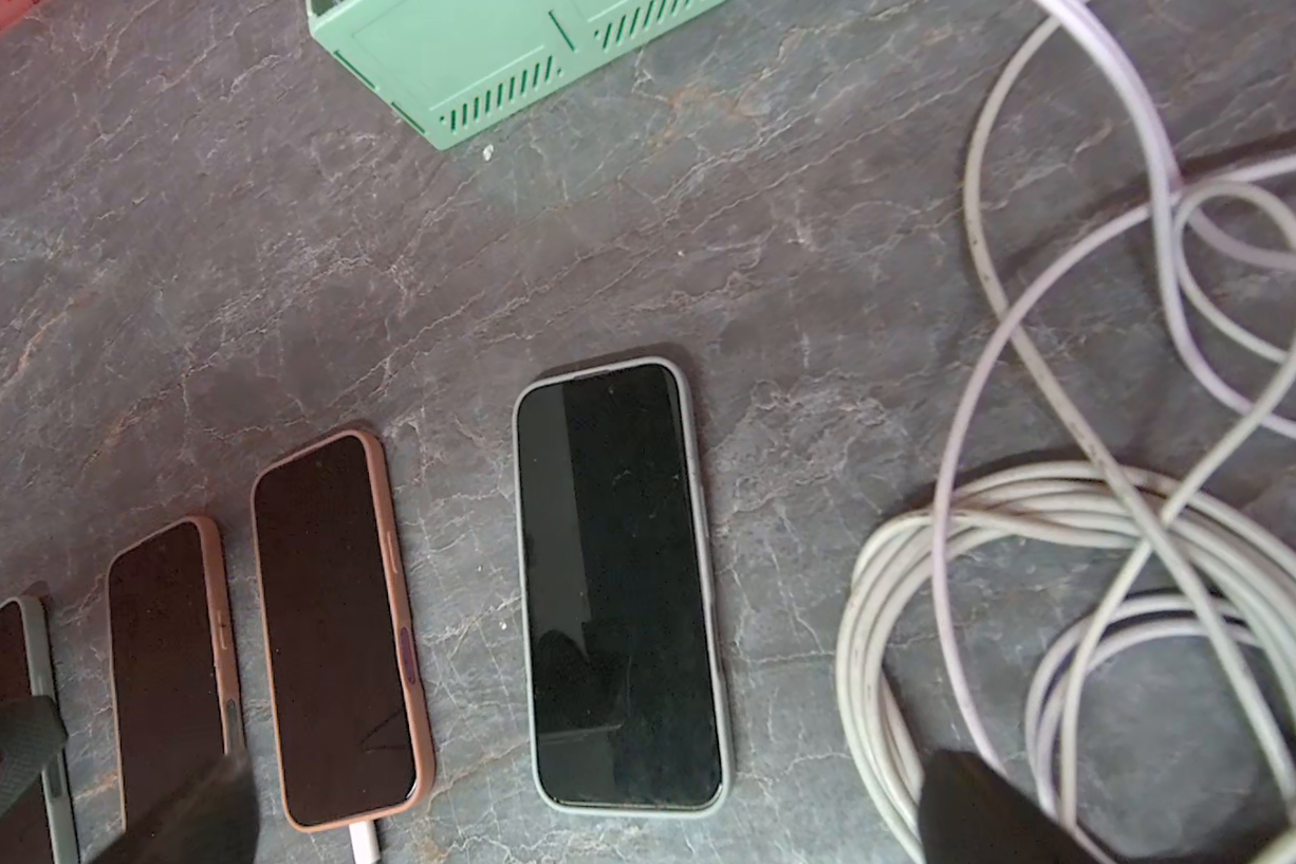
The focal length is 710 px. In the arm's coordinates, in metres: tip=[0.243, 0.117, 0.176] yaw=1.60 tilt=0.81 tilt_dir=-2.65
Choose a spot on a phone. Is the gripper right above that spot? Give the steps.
Phone: pixel (353, 738)
Where the gripper would land: (788, 672)
Offset right in the picture ≈ -0.178 m
Offset up in the picture ≈ -0.034 m
Picture right, in the arm's axes = (cos(yaw), sin(yaw)) = (cos(1.60), sin(1.60)) = (-0.029, 1.000)
Picture up, in the arm's axes = (-sin(yaw), cos(yaw)) = (-1.000, -0.029)
Move = offset right × picture right + offset up × picture up = -0.178 × (-0.029, 1.000) + (-0.034) × (-1.000, -0.029) = (0.039, -0.177) m
Goal = tip + move = (0.243, 0.117) + (0.039, -0.177) = (0.282, -0.060) m
Length of the move = √(0.039² + (-0.177)²) = 0.181 m
Lined up (within 0.02 m)? 0.181 ≥ 0.02, so no
